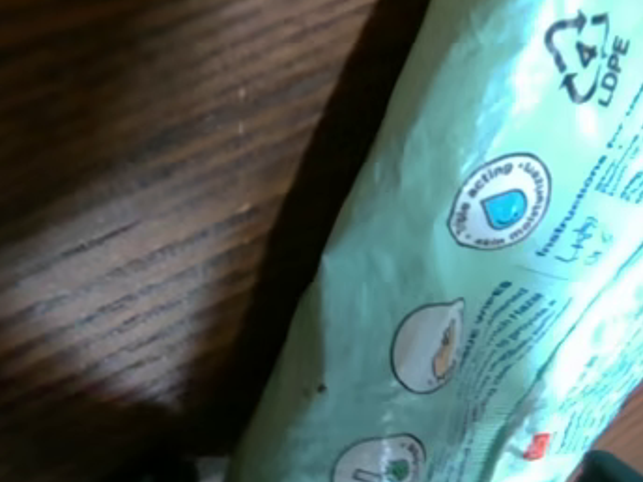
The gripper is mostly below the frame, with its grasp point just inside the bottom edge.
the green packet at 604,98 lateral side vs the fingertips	Right
